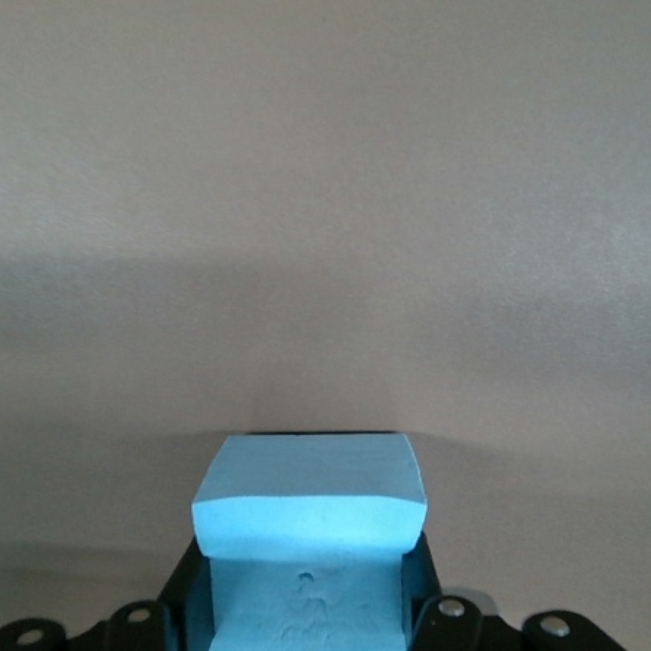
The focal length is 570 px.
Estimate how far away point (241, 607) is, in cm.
14.3
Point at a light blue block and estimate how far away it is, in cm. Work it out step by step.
Pixel: (308, 521)
Edge pixels: (211, 570), (398, 566)
Size in pixels = √((398 − 211)² + (570 − 566)²) = 187 px
Actual size ≈ 4.8 cm
Depth = focal length × actual size / size in pixels = 570 × 4.8 / 187 = 14.6 cm
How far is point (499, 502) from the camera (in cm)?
20.5
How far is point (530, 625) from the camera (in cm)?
10.7
